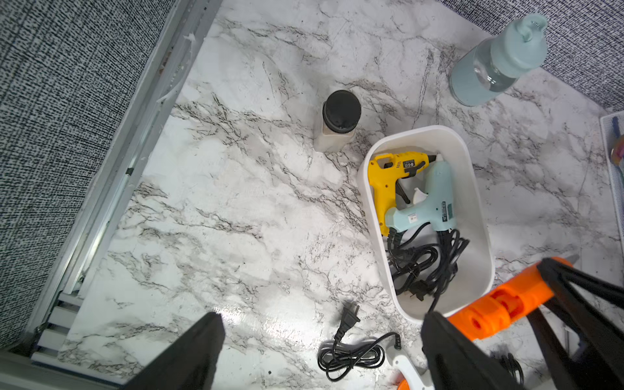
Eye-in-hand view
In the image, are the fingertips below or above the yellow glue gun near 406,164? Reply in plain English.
In the image, the fingertips are below the yellow glue gun near 406,164.
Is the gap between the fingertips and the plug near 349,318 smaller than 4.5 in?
no
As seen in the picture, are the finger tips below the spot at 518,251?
Yes.
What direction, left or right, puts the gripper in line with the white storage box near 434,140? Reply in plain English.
The lateral correction needed for the white storage box near 434,140 is to the right.
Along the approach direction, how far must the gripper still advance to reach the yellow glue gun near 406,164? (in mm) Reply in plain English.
The axial distance from the jaws to the yellow glue gun near 406,164 is 250 mm.
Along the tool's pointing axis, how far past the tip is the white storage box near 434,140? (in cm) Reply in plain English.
Counting only the direction the gripper points, the white storage box near 434,140 is ahead of the jaw tips by 25.8 cm.
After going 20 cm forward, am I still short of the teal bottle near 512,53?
yes
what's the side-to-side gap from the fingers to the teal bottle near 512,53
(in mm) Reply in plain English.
The arm's lateral step to align the jaws with the teal bottle near 512,53 is 251 mm to the right.
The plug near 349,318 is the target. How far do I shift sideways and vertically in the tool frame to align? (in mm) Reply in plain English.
To line the gripper up with the plug near 349,318 in its own frame, it should move 46 mm to the right and 209 mm down.
